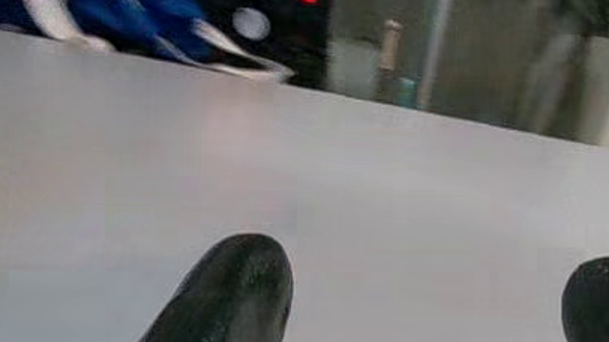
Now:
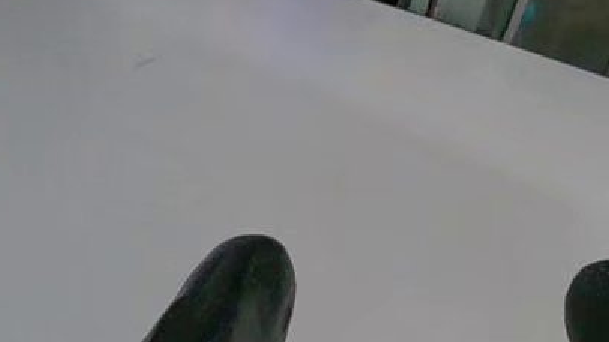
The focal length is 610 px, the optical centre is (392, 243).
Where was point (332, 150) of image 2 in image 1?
[519, 271]
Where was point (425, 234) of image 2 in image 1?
out of view
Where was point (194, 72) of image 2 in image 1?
[350, 213]
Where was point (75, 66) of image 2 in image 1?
[268, 229]
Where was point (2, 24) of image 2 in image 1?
[169, 196]
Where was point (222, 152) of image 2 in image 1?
[460, 294]
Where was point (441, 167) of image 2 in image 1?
hidden
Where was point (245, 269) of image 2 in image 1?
on the gripper
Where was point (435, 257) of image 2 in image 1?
out of view
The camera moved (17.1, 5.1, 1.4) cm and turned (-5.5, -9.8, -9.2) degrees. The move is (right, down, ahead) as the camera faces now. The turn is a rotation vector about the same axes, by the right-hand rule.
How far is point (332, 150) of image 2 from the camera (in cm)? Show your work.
Match in image 1: (519, 271)
Lens distortion: small
With the camera's turn undone = (519, 271) rotated by (5.5, 9.8, 9.2) degrees = (631, 242)
Shift in x = 631 − 332 = 299 px
Pixels from centre = 631 − 392 = 239 px
Depth = (focal length × move right − pixels from centre × move ahead) ÷ shift = (610 × 17.1 − 239 × 1.4) ÷ 299 = (10431 − 334.6) ÷ 299 = 10096.4 ÷ 299 = 33.8 cm
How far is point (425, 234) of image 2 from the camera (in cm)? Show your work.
Match in image 1: out of view, so can't triangulate
Estimated depth ≈ 28.5 cm
